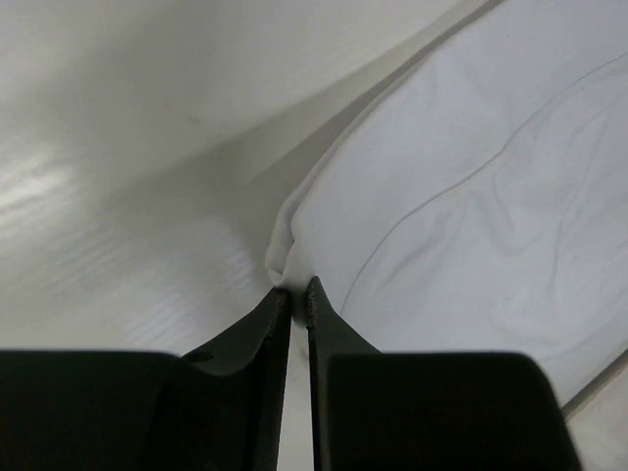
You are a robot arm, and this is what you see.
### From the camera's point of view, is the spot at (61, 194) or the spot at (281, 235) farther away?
The spot at (281, 235).

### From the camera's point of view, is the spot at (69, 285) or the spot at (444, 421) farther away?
The spot at (69, 285).

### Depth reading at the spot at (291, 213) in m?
Approx. 0.18 m.

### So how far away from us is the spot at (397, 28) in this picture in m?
Approx. 0.18 m.

